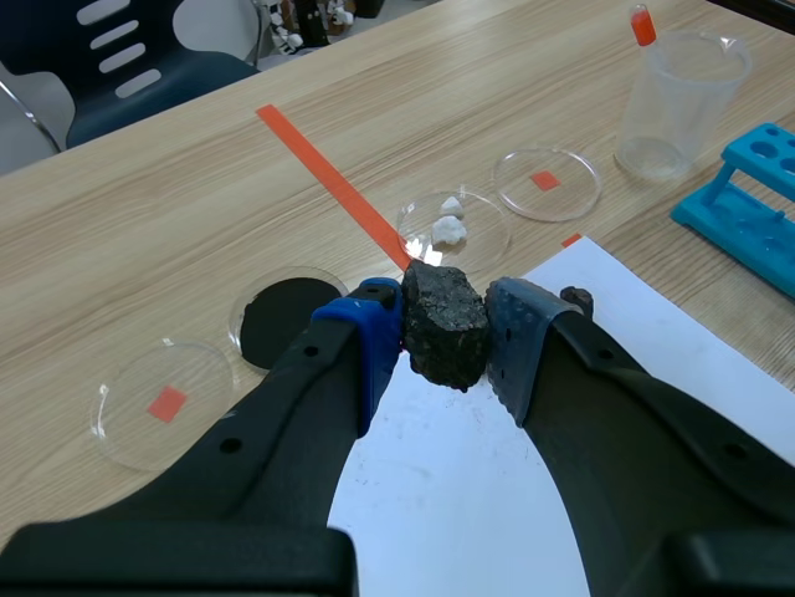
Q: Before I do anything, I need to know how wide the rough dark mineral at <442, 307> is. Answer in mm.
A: It's about 25 mm across.
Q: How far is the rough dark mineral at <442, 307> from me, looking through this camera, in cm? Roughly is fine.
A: About 15 cm.
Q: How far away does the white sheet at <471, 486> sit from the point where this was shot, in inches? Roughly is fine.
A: Roughly 11 in.
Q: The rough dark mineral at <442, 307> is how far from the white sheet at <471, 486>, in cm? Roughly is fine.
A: Looks like 18 cm.
